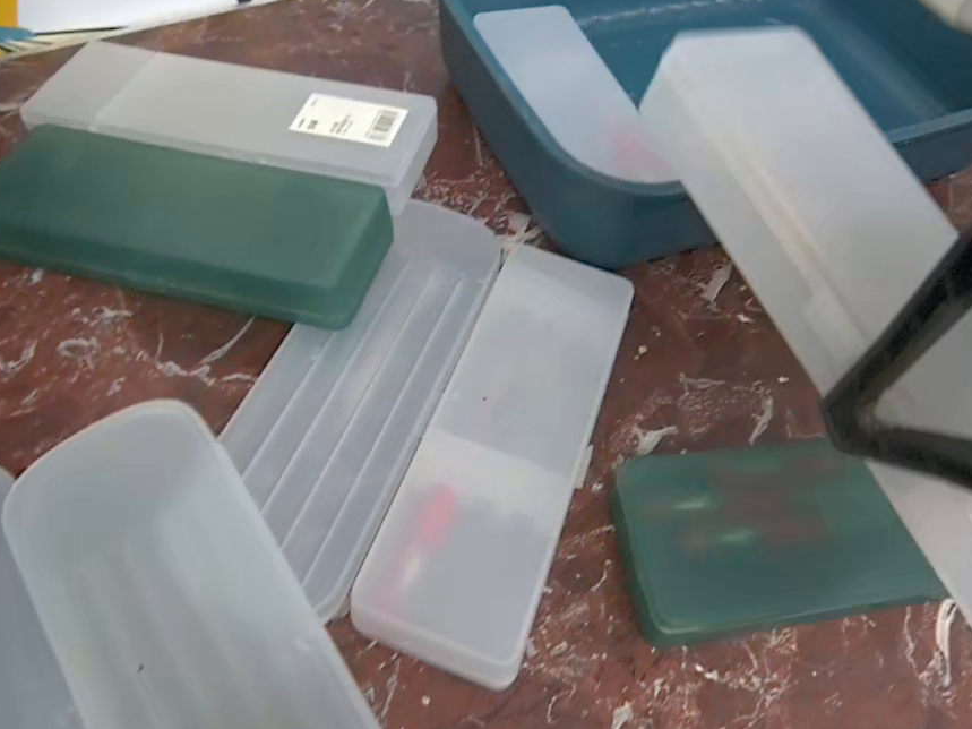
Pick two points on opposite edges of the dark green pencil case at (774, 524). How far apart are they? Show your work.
Physical size: about 7.4 cm
Opposite edges: (760, 442), (791, 624)
Size in pixels = sqrt((791 - 760)^2 + (624 - 442)^2) = 185 px
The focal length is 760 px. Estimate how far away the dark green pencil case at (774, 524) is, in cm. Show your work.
Distance from the camera = focal length * physical size / size in pixels = 760 * 7.4 / 185 = 30.4 cm
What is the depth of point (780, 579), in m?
0.313
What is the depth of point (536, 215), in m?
0.418
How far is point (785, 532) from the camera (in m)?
0.324
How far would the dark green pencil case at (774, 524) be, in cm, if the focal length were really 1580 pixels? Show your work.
Distance from the camera = focal length * physical size / size in pixels = 1580 * 7.4 / 185 = 63.2 cm
